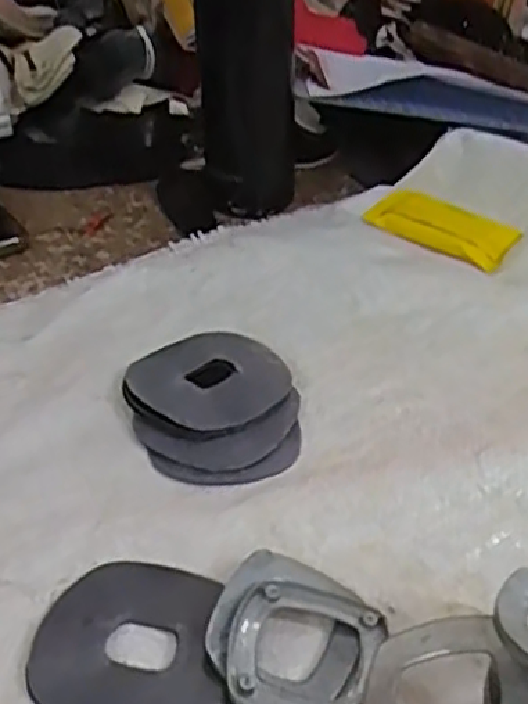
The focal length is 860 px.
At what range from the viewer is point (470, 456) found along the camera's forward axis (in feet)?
1.365

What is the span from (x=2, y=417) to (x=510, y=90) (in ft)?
1.669

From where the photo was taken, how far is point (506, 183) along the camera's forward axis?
0.608 m

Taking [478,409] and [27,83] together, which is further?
[27,83]

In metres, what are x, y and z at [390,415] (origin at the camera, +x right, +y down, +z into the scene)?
(0.066, 0.033, 0.452)

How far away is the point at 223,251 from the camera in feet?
1.854

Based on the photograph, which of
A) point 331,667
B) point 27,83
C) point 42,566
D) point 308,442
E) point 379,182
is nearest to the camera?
point 331,667

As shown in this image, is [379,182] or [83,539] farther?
[379,182]

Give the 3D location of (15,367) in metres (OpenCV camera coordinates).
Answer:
(-0.138, 0.009, 0.478)

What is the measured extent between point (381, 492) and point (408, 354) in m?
0.117

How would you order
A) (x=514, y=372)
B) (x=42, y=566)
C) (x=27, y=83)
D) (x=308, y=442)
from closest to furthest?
(x=42, y=566) < (x=308, y=442) < (x=514, y=372) < (x=27, y=83)

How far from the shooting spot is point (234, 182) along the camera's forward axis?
24.24 inches

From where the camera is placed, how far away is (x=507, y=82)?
0.726 m

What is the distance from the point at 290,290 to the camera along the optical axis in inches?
21.14

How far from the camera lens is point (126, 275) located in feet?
1.781

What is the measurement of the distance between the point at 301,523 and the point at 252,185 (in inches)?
12.36

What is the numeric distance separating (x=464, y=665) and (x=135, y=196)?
0.432 meters

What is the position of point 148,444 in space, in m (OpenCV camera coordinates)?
(-0.057, 0.046, 0.426)

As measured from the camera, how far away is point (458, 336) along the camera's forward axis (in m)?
0.510

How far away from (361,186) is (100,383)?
294mm

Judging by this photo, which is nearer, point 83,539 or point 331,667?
point 331,667

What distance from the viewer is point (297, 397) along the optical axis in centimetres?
46.1

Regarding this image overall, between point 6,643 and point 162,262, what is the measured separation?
281 mm
